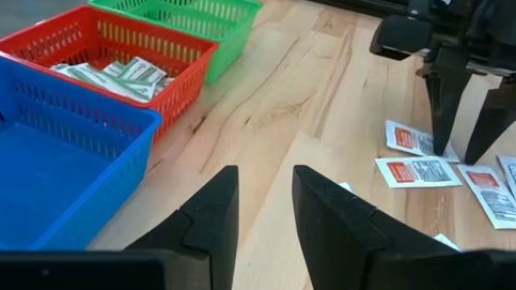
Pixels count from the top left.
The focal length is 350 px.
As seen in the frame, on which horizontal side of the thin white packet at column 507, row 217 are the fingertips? left
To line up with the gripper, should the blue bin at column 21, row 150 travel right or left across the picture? right
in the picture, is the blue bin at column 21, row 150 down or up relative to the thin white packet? up
